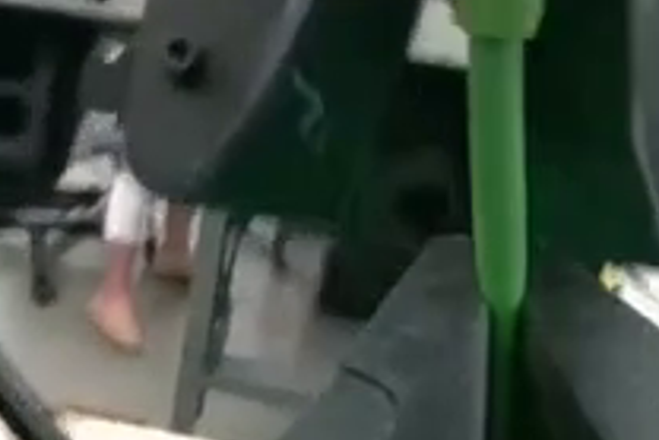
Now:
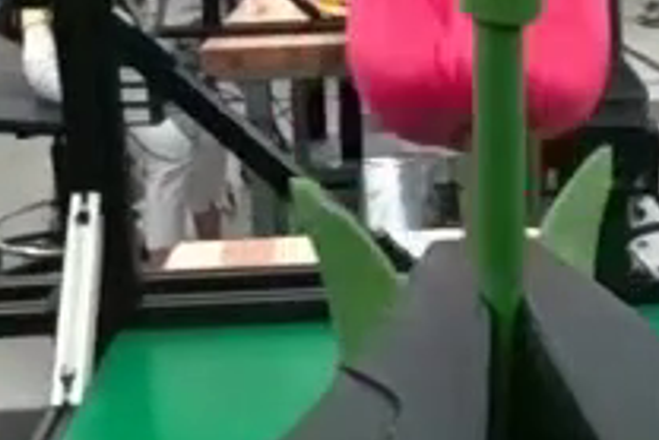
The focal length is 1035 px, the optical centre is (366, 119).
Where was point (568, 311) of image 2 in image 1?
on the gripper
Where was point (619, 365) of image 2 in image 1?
on the gripper
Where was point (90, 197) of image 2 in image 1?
out of view
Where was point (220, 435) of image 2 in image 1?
out of view
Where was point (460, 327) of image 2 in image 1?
on the gripper
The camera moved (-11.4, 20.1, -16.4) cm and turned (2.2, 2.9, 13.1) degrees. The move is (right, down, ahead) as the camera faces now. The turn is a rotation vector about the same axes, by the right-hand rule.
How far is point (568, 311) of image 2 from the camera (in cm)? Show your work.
In image 1: it moves with the camera, so can't triangulate
Depth by eye ≈ 8.6 cm
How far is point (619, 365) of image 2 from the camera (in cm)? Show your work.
In image 1: it moves with the camera, so can't triangulate
Depth by eye ≈ 7.5 cm
